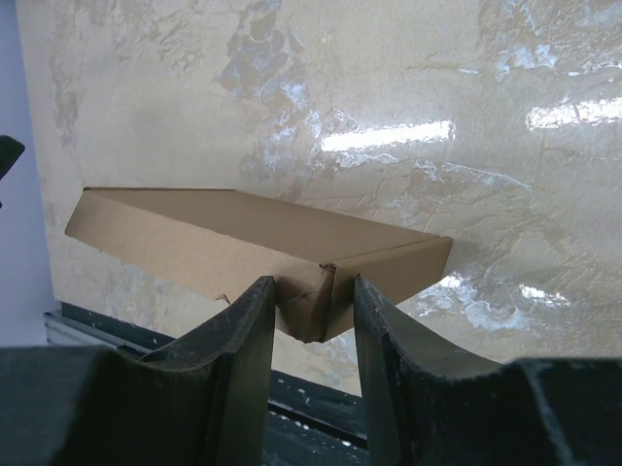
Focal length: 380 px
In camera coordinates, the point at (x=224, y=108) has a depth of 35 cm.
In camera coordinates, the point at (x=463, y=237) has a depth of 24 cm.
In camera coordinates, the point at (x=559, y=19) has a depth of 19 cm.
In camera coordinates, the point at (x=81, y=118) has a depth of 52 cm.
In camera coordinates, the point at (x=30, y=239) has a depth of 66 cm.
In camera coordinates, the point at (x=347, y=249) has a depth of 17 cm.
